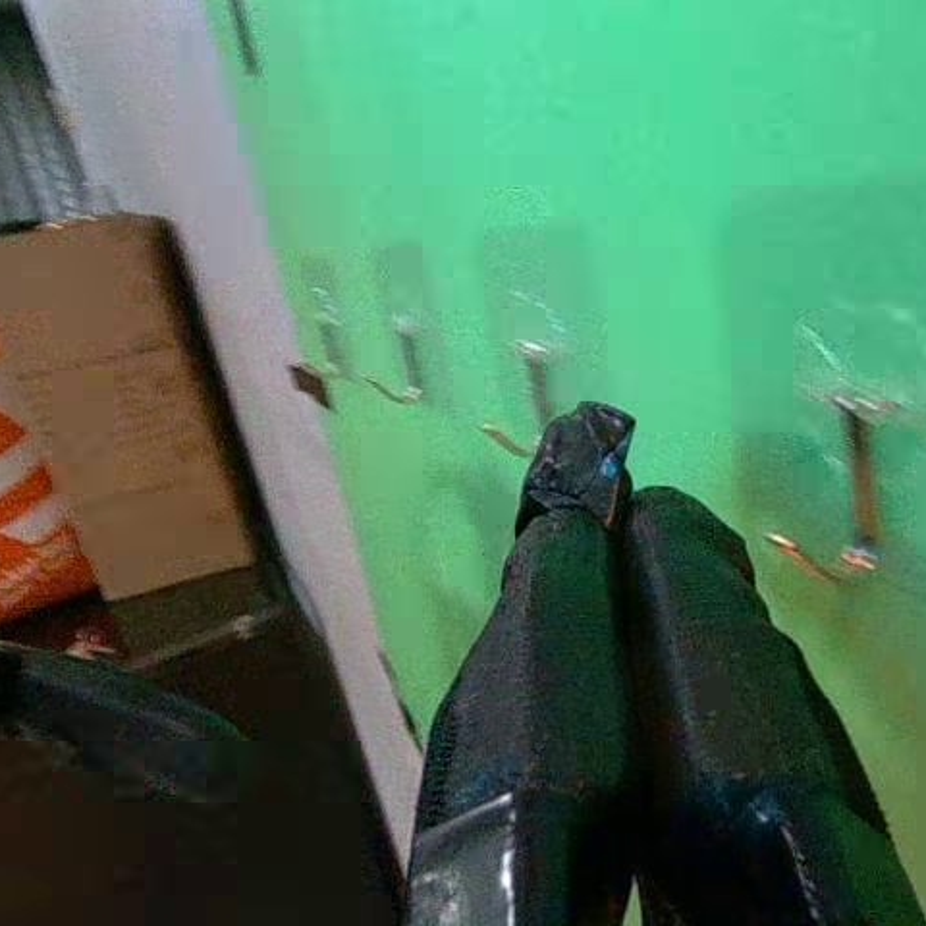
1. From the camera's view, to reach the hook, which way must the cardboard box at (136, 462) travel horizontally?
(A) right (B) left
A
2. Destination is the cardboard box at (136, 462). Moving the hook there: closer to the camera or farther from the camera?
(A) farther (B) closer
A
